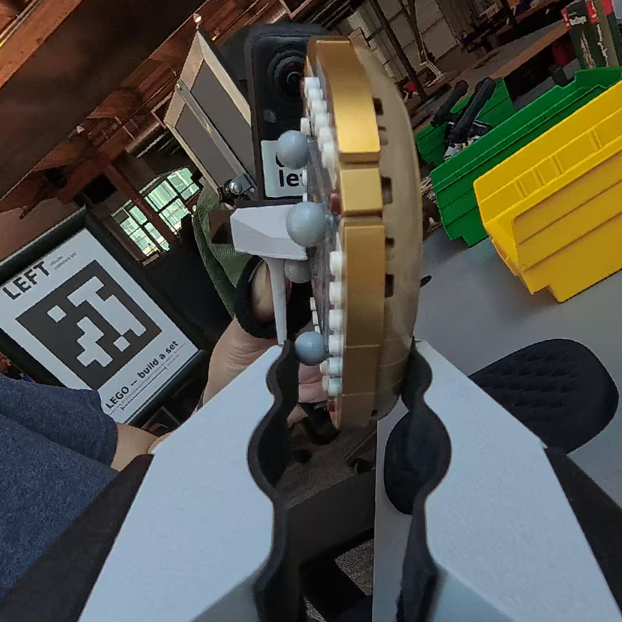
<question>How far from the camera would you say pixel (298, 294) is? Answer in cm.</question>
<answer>It's 24.4 cm away.</answer>
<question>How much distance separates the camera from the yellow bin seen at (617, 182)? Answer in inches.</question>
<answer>16.4 in, roughly.</answer>
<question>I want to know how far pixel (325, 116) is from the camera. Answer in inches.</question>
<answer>Approximately 4.5 in.</answer>
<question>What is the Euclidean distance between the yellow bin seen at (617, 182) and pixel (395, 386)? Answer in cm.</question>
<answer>It comes to 39.3 cm.</answer>
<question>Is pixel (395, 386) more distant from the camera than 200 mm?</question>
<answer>No</answer>
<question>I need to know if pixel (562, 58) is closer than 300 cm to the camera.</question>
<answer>Yes</answer>
